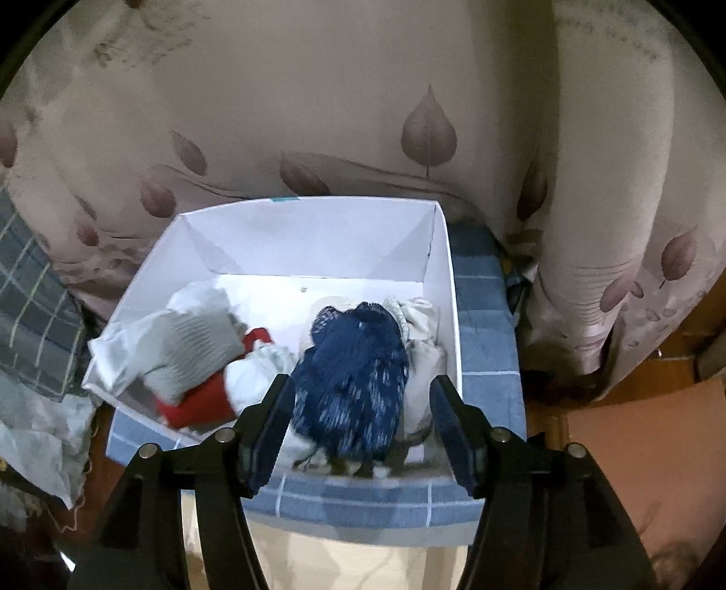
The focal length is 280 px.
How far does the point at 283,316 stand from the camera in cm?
31.8

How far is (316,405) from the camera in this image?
5.68 inches

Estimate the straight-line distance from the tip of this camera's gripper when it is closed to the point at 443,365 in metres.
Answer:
0.063

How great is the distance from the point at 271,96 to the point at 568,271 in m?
0.325

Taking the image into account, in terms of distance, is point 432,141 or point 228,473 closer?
point 228,473

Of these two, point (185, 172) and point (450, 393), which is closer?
point (450, 393)

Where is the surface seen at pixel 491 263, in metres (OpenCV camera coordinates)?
(0.171, -0.058, 0.340)

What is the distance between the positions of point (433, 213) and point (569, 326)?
20.3 cm

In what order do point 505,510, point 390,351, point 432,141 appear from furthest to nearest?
point 432,141, point 390,351, point 505,510

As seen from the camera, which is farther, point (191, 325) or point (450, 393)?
point (191, 325)

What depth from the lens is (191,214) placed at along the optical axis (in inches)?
10.83

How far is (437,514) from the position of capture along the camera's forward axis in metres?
0.182

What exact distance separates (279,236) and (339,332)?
0.591 ft

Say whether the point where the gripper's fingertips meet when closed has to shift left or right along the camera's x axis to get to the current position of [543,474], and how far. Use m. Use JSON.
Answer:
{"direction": "right", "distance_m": 0.052}

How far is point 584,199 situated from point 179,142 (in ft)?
1.434

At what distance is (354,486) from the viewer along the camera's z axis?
0.203m

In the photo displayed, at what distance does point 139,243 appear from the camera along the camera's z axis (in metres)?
0.413

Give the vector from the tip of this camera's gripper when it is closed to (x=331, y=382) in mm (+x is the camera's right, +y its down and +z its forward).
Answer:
(-18, 5, 20)

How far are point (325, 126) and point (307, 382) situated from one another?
0.753 ft

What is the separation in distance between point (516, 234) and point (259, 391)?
0.365 metres

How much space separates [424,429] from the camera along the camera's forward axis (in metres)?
0.181

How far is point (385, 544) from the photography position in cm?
17.5

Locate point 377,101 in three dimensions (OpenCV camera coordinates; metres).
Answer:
(0.013, -0.179, 0.196)

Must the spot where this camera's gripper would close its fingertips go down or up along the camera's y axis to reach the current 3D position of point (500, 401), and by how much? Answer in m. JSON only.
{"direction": "down", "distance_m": 0.056}

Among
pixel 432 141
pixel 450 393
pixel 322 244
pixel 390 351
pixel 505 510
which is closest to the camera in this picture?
pixel 505 510

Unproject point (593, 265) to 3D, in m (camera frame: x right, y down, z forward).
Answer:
(0.204, -0.037, 0.182)

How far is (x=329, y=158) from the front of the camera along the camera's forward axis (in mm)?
265
